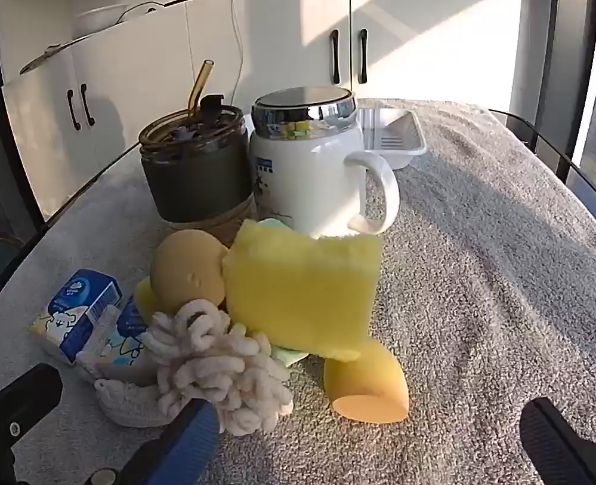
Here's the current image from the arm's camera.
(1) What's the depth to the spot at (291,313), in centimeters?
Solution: 15.1
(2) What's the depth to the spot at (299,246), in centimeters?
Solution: 15.1
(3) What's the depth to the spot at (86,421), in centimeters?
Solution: 18.9
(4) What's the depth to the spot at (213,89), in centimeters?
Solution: 84.8
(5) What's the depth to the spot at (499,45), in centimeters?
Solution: 66.4
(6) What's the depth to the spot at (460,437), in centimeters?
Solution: 15.3
